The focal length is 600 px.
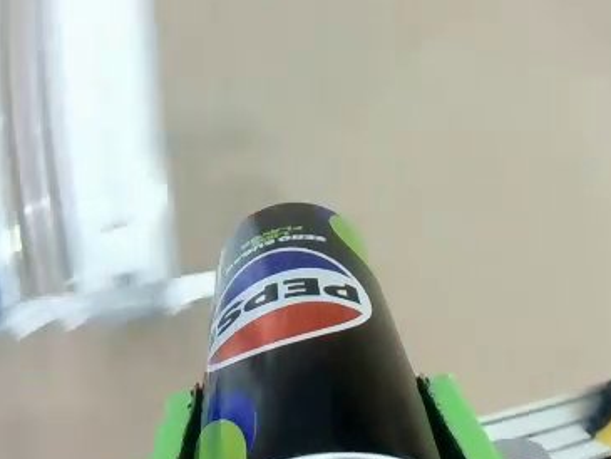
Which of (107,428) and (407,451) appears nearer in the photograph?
(407,451)

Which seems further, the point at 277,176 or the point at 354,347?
the point at 277,176

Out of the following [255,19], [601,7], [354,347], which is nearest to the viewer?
[354,347]

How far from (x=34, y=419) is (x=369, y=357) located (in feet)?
1.278

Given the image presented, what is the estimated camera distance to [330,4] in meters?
0.433

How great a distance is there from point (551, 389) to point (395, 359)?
0.425 meters

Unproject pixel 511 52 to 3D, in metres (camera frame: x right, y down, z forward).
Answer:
(0.168, -0.144, 0.460)

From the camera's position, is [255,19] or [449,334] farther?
[449,334]

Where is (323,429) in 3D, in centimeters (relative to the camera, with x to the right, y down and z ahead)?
(0.3, 3.7, 10.6)

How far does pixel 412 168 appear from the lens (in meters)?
0.454

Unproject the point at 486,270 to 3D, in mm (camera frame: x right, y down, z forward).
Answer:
(146, 33, 472)

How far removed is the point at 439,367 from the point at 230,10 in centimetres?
32.1

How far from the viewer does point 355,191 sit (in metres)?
0.448

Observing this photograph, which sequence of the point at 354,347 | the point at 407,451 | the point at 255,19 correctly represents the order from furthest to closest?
the point at 255,19
the point at 354,347
the point at 407,451

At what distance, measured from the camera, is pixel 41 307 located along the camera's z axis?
412 millimetres

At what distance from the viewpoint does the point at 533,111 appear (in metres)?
0.467

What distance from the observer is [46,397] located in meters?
0.423

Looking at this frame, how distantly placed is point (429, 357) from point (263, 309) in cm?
35.4

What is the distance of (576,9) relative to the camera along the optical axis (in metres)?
0.467

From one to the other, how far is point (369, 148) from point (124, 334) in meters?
0.229

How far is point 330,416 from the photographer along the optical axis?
0.358 feet

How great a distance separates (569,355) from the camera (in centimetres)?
49.4

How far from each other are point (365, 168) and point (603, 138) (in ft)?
0.721
